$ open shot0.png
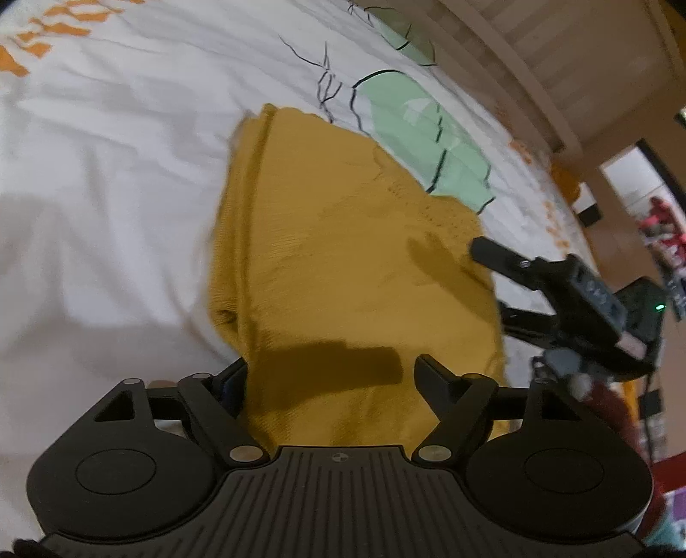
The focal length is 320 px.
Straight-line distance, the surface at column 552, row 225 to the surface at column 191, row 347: sixty-nine centimetres.
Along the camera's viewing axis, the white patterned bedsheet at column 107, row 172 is twelve centimetres out.
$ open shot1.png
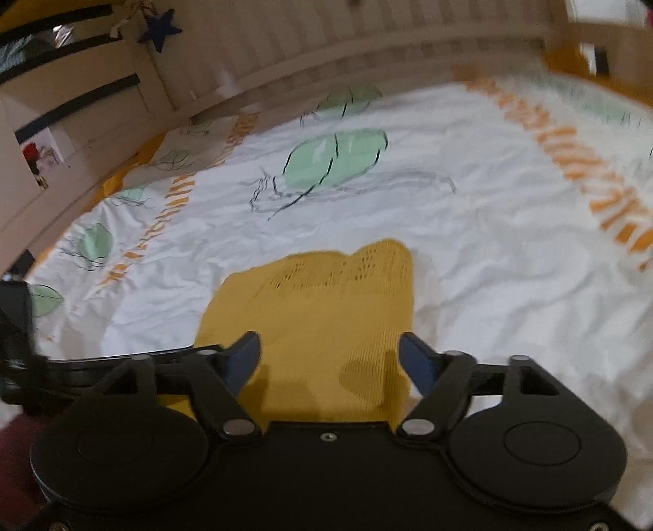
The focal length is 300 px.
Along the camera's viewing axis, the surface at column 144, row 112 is one hundred ten centimetres out.
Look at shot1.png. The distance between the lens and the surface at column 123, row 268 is fifty-one centimetres.
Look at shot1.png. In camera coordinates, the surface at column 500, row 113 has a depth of forty-seven centimetres.
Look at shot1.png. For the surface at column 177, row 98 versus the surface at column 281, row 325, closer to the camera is the surface at column 281, row 325.
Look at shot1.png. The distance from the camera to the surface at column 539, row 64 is seventy-two centimetres.
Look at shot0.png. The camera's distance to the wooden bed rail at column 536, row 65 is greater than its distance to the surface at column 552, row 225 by twenty-one centimetres.
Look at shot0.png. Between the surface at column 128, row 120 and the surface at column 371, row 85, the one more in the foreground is the surface at column 128, row 120.
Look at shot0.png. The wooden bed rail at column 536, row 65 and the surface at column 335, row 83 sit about one hundred three centimetres from each other.
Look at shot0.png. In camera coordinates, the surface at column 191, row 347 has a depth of twelve centimetres.
